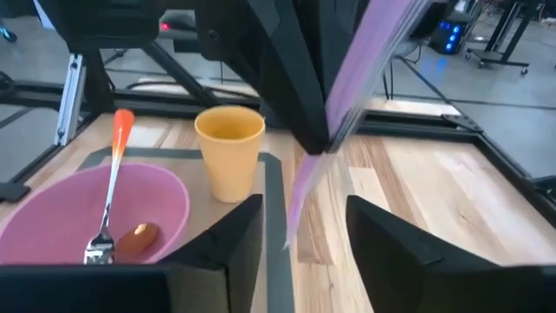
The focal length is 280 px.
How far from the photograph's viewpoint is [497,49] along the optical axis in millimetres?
4104

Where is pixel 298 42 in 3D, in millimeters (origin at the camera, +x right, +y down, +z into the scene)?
(6, -36, 87)

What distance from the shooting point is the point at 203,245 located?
65 millimetres

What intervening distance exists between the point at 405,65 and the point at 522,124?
151.8cm

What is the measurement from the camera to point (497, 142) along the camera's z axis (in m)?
2.296

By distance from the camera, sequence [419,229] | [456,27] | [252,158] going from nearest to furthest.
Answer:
[419,229]
[252,158]
[456,27]

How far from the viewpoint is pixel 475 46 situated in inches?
169.16

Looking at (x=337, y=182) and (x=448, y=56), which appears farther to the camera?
(x=448, y=56)

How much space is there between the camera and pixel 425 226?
0.361m

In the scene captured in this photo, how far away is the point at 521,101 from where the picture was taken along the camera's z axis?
9.770 feet

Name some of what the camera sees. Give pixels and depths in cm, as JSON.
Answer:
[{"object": "orange-handled fork", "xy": [115, 178], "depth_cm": 29.4}]

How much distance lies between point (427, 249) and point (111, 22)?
14.7 cm

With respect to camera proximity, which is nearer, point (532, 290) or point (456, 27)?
point (532, 290)

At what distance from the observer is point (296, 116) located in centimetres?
9.7

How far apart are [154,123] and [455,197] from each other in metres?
0.509

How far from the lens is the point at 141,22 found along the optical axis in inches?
4.95

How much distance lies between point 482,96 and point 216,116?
353.9 centimetres

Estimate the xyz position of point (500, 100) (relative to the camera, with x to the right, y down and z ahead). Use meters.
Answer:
(2.366, -0.613, 2.961)
